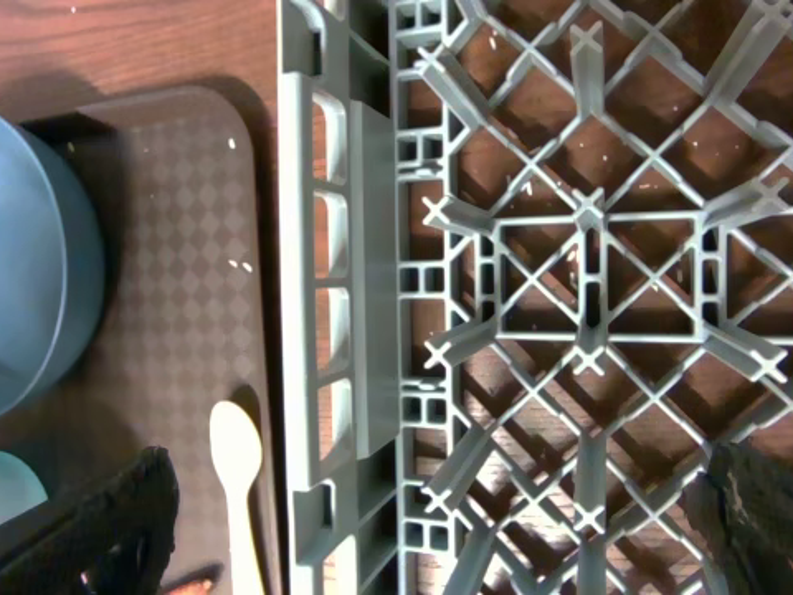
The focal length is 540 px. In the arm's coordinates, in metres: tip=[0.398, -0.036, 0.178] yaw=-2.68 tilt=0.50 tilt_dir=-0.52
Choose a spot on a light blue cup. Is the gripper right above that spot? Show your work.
Light blue cup: pixel (2, 233)
Spot straight below the gripper: (538, 359)
Offset right in the picture ≈ -0.379 m
Offset up in the picture ≈ 0.073 m
Picture right, in the arm's axes = (cos(yaw), sin(yaw)) = (cos(-2.68), sin(-2.68)) = (-0.895, -0.445)
Picture up, in the arm's axes = (-sin(yaw), cos(yaw)) = (0.445, -0.895)
Move = offset right × picture right + offset up × picture up = -0.379 × (-0.895, -0.445) + 0.073 × (0.445, -0.895) = (0.372, 0.103) m
New position = tip + move = (0.398, -0.036) + (0.372, 0.103) = (0.770, 0.067) m
Length of the move = √(0.372² + 0.103²) = 0.386 m
Lined up (within 0.02 m)? 0.386 ≥ 0.02, so no
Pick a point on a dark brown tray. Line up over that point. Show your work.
Dark brown tray: pixel (157, 151)
Spot straight below the gripper: (538, 359)
Offset right in the picture ≈ -0.239 m
Offset up in the picture ≈ 0.122 m
Picture right, in the arm's axes = (cos(yaw), sin(yaw)) = (cos(-2.68), sin(-2.68)) = (-0.895, -0.445)
Picture up, in the arm's axes = (-sin(yaw), cos(yaw)) = (0.445, -0.895)
Move = offset right × picture right + offset up × picture up = -0.239 × (-0.895, -0.445) + 0.122 × (0.445, -0.895) = (0.268, -0.003) m
New position = tip + move = (0.398, -0.036) + (0.268, -0.003) = (0.666, -0.039) m
Length of the move = √(0.268² + (-0.003)²) = 0.268 m
Lined up already (within 0.02 m)? 0.268 ≥ 0.02, so no
